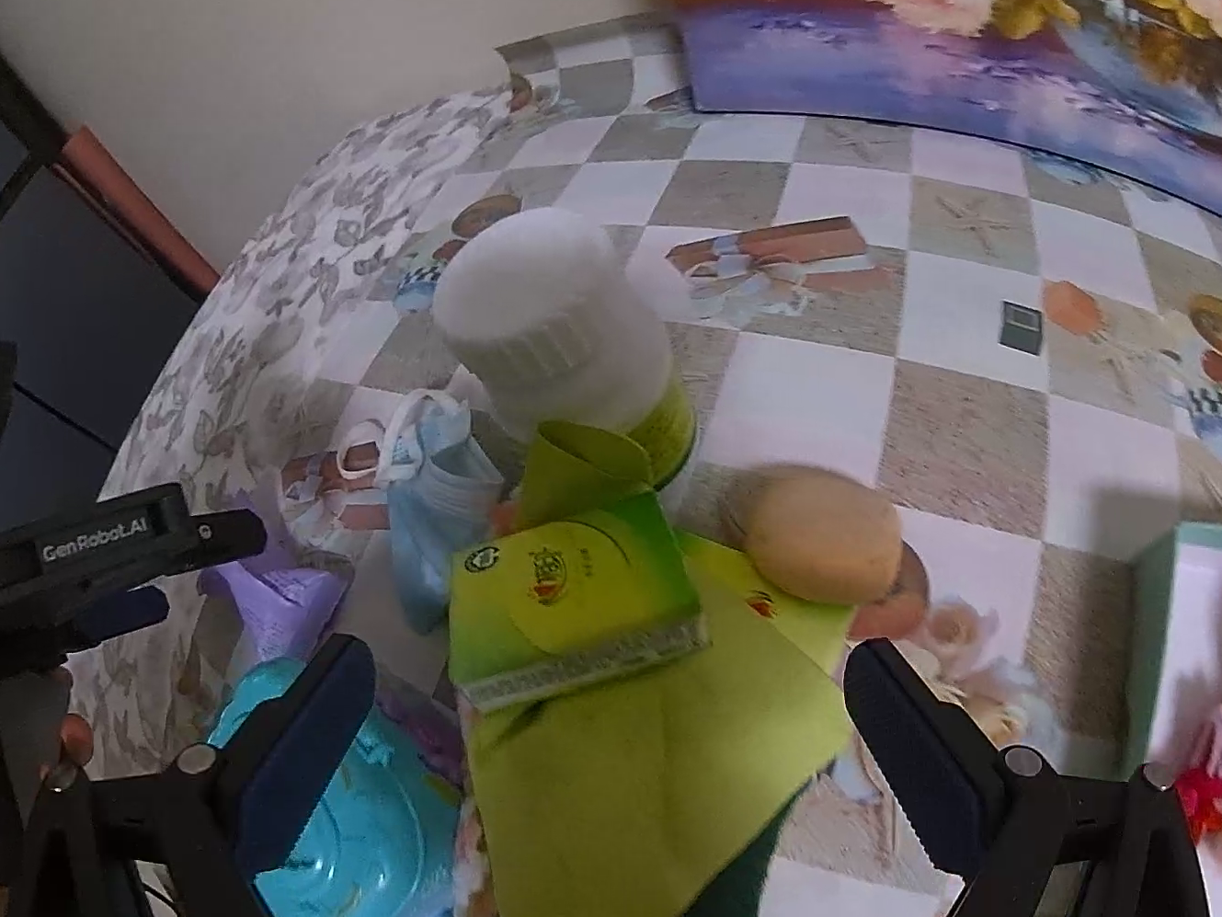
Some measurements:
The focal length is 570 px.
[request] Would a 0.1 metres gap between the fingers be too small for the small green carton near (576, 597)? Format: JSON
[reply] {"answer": false}
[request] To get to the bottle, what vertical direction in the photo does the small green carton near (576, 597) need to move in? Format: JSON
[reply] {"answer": "up"}
